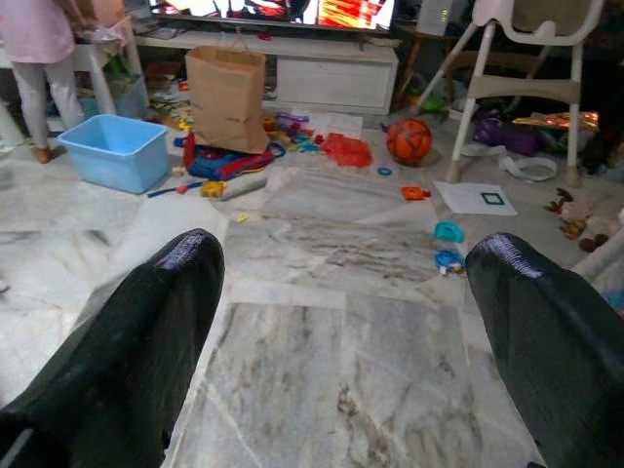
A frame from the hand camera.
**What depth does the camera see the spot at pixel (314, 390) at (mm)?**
Close to 866 mm.

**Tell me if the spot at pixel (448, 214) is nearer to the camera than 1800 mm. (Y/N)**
Y

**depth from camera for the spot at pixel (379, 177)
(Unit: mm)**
I'd estimate 1517 mm.

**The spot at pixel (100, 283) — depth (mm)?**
It's 1048 mm away.

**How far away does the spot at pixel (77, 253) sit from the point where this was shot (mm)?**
Maybe 1122 mm.

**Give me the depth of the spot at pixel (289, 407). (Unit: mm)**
I'd say 836 mm.

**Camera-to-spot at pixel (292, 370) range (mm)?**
I'd say 897 mm.

